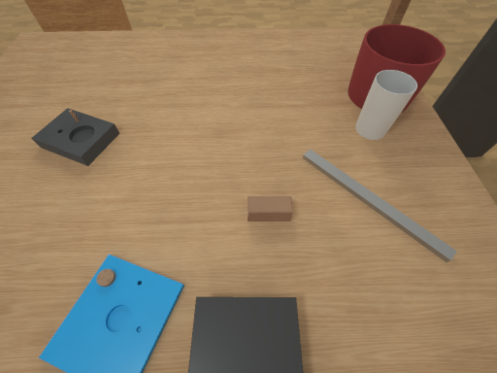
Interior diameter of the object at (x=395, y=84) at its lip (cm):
6
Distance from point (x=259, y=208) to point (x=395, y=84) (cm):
29
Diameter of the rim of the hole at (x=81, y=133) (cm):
4
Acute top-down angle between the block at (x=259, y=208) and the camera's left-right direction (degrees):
0
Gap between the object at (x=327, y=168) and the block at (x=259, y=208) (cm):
8
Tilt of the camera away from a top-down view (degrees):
33
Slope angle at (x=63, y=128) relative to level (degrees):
3
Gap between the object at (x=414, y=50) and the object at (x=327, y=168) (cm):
15
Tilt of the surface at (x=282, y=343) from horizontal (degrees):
0
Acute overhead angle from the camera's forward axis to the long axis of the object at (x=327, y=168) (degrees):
44
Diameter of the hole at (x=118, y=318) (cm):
3
